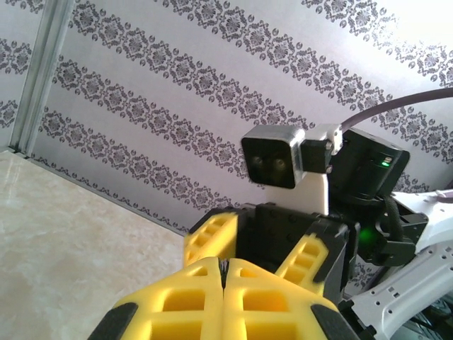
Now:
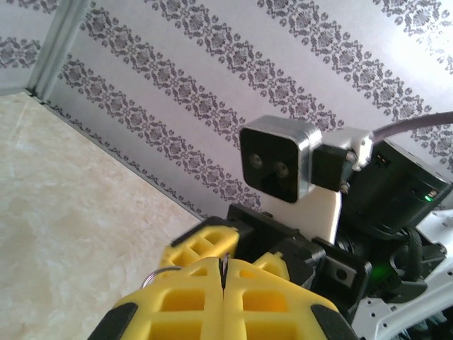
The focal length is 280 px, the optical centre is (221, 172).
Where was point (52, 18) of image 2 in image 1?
[25, 77]
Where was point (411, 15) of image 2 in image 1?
[353, 17]
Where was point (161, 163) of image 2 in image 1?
[150, 195]
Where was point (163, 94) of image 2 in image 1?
[140, 128]
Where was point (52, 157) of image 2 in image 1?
[41, 207]
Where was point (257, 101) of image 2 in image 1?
[229, 119]
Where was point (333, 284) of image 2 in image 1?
moved
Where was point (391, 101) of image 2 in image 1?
[354, 97]
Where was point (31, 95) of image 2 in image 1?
[14, 151]
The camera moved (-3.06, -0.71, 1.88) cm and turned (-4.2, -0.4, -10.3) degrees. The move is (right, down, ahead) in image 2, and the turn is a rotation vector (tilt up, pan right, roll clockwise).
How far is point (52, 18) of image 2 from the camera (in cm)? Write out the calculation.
Match in image 1: (25, 77)
Lens distortion: small
Without the rotation = (25, 77) rotated by (4.2, 0.4, 10.3) degrees = (44, 19)
Shift in x = 44 - 52 = -8 px, too small to triangulate
Depth ≈ 59.7 cm
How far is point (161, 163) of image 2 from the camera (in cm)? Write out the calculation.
Match in image 1: (150, 195)
Lens distortion: small
Without the rotation = (150, 195) rotated by (4.2, 0.4, 10.3) degrees = (151, 162)
Shift in x = 151 - 161 = -10 px
Pixels from centre = 151 - 221 = -70 px
Depth = (focal length × move right - pixels from centre × move ahead) / shift = (280 × (-3.06) - (-70) × 1.88) / (-10) = (-856.8 - (-131.6)) / (-10) = -725.2 / (-10) = 72.5 cm
